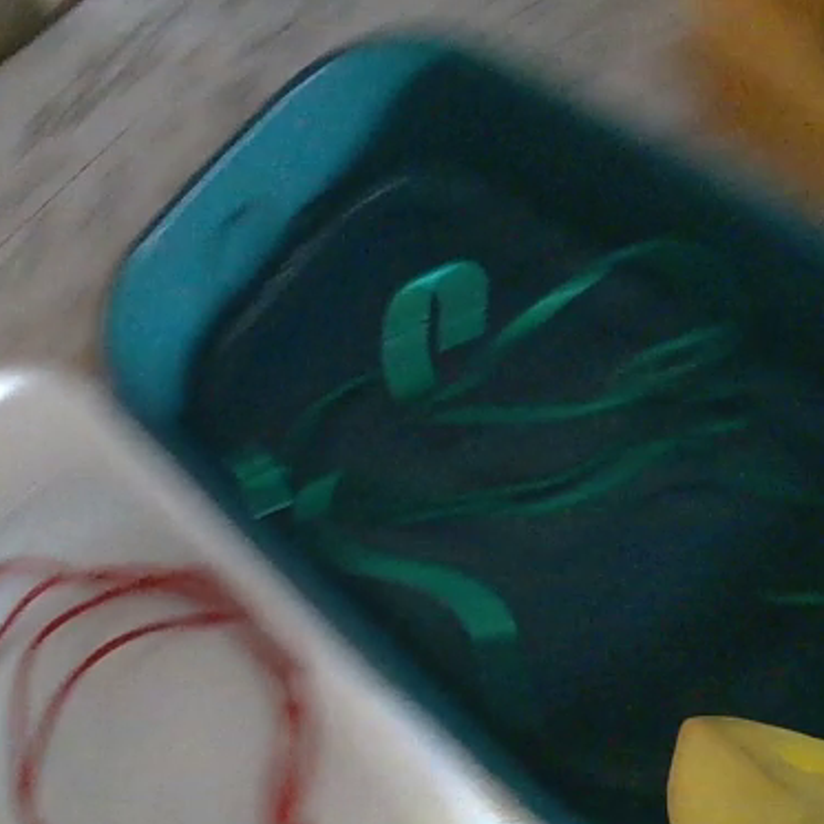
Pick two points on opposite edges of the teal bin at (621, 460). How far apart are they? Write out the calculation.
Real size: about 16.0 cm
Edge pixels: (356, 645), (762, 205)
Apparent size = sqrt((762 - 356)^2 + (645 - 205)^2) = 599 px
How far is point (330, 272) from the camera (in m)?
0.326
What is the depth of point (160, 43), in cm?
39.5
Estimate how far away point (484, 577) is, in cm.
27.8
